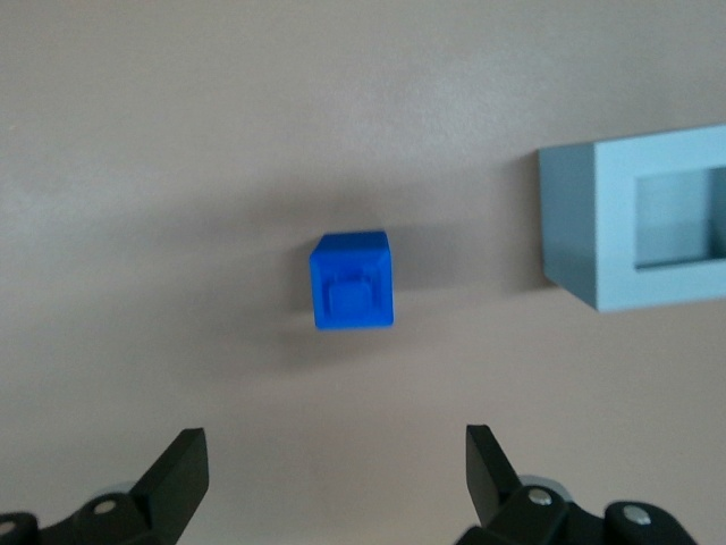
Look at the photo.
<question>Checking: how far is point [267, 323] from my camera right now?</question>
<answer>Approx. 32 centimetres.</answer>
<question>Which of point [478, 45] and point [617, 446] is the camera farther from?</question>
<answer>Point [617, 446].</answer>
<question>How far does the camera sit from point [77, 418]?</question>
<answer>Approx. 33 centimetres.</answer>
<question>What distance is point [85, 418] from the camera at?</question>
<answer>Approx. 33 centimetres.</answer>
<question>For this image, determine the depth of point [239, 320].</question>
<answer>Approx. 32 centimetres.</answer>
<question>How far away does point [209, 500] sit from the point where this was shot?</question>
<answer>Approx. 35 centimetres.</answer>
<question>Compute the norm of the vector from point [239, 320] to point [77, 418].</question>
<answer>Approx. 15 centimetres.</answer>
